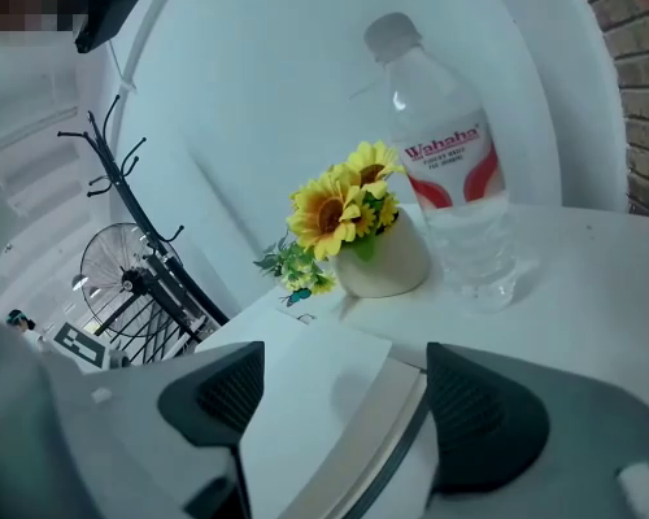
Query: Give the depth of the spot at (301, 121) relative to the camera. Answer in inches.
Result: 21.1 in
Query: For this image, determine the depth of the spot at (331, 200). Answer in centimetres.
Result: 18.9 cm
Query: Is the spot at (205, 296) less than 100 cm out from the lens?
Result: yes
